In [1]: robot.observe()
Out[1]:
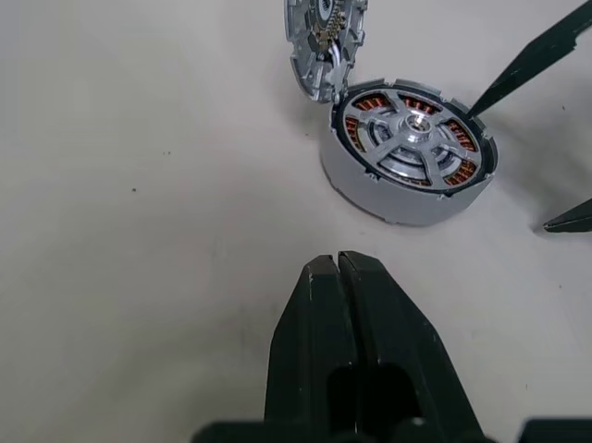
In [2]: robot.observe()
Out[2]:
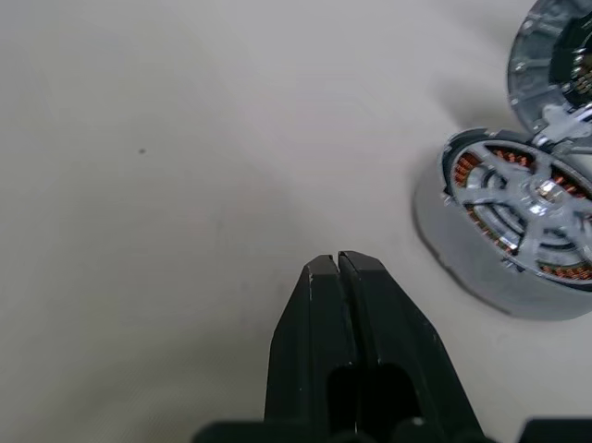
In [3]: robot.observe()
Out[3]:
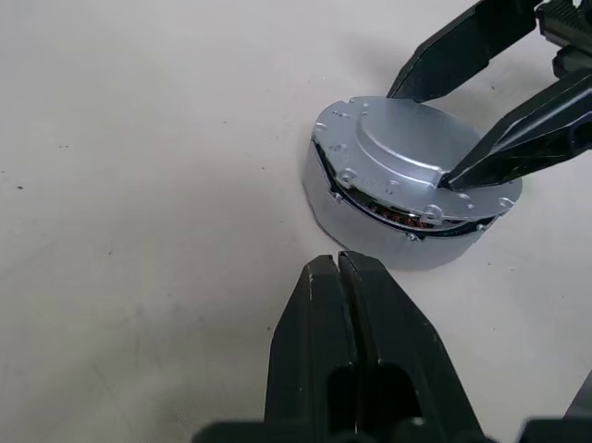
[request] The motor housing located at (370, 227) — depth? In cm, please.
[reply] ~14.7 cm
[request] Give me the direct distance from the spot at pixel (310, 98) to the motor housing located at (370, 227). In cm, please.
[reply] ~11.3 cm
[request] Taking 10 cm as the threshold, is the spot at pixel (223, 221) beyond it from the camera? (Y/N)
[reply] Y
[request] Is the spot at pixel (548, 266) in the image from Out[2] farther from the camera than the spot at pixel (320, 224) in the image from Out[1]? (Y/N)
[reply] N
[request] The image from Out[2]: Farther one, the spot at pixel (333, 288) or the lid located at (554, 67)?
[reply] the lid located at (554, 67)
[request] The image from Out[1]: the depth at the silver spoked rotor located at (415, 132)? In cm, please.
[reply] ~18.3 cm
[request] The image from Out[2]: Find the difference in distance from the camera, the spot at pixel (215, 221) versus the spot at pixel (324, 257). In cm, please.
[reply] ~4.9 cm
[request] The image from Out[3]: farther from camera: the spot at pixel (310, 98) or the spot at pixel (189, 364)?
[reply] the spot at pixel (310, 98)
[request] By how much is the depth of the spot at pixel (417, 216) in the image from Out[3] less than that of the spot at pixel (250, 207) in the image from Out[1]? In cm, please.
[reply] 3.2 cm
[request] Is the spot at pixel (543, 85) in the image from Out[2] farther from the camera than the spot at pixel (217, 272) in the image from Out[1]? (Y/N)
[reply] Y
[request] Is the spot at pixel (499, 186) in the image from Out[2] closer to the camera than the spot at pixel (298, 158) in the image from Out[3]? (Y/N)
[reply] Y
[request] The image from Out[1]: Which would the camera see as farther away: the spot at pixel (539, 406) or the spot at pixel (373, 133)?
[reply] the spot at pixel (373, 133)
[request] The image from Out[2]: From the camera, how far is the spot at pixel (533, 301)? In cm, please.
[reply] ~14.1 cm
